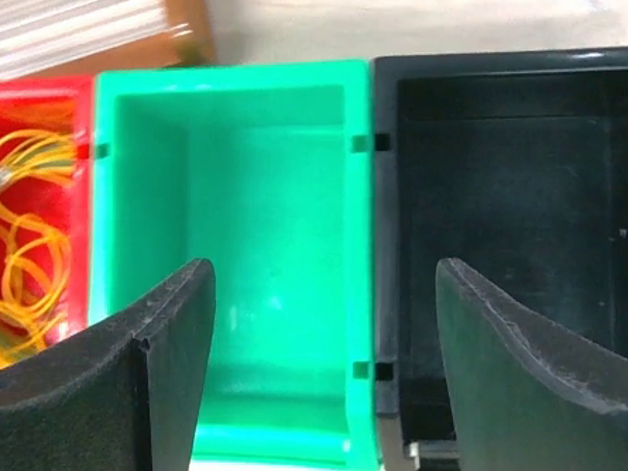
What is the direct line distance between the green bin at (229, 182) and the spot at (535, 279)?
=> roughly 166 millimetres
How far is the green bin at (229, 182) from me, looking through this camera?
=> roughly 333 millimetres
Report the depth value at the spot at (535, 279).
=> roughly 299 millimetres
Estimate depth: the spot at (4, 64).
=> roughly 365 millimetres
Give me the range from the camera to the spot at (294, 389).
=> roughly 322 millimetres
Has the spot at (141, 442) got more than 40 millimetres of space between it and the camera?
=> yes
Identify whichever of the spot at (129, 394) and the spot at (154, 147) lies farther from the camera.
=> the spot at (154, 147)
